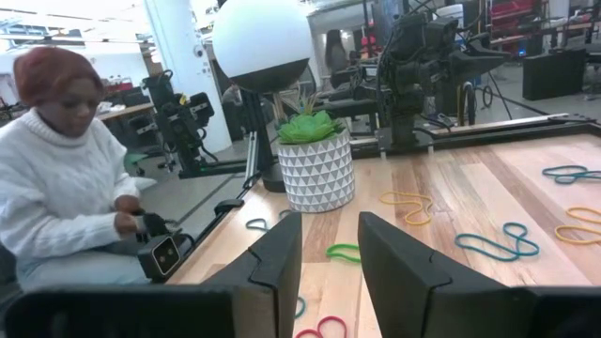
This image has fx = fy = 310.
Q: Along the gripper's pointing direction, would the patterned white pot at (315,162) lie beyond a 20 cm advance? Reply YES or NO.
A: YES
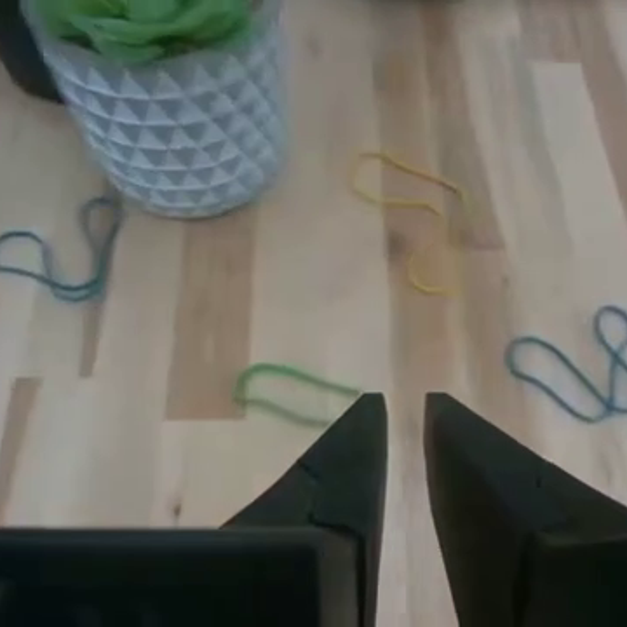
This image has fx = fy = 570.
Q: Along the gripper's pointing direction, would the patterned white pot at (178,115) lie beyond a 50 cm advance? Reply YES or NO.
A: NO
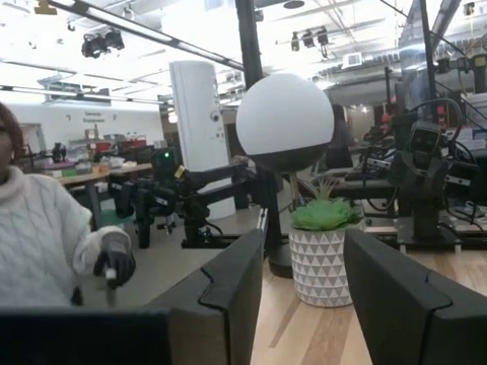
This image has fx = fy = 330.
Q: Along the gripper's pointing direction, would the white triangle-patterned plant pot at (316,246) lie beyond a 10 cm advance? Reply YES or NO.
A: YES
